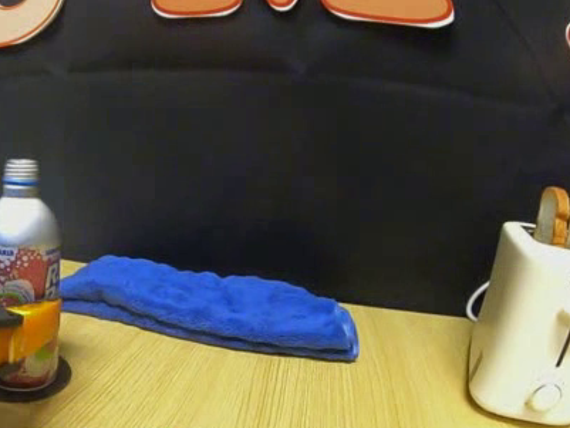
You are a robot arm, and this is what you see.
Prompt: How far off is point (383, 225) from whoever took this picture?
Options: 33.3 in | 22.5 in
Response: 22.5 in

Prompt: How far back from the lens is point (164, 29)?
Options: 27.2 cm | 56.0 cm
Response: 56.0 cm

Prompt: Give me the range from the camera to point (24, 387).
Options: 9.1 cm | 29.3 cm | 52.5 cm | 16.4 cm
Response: 29.3 cm

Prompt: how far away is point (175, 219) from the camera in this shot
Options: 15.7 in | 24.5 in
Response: 24.5 in

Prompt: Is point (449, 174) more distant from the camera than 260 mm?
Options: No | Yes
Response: Yes

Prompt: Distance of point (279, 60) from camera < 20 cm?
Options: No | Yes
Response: No

